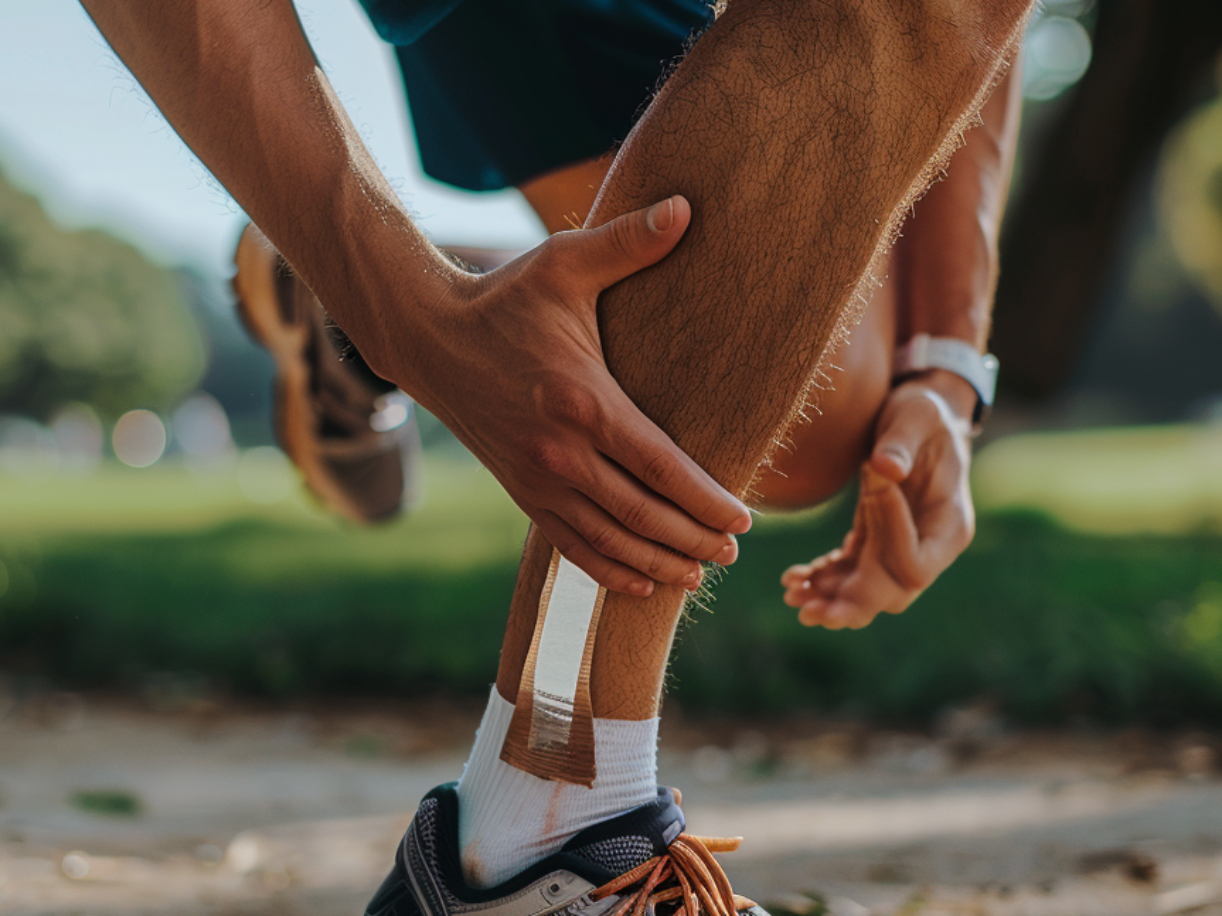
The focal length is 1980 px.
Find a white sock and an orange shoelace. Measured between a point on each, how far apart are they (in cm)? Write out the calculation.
White sock: at (544, 806), depth: about 87.5 cm
Orange shoelace: at (701, 908), depth: about 88.2 cm
Difference across the image: about 8.4 cm
Depth difference = 88.2 - 87.5 = 0.7 cm
Total distance = sqrt(difference across the image^2 + depth difference^2) = sqrt(8.4^2 + 0.7^2) = 8.4 cm
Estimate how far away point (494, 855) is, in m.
0.882
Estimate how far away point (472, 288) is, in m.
0.768
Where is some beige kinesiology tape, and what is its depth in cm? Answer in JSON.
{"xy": [558, 681], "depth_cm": 85.4}
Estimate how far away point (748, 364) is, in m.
0.810
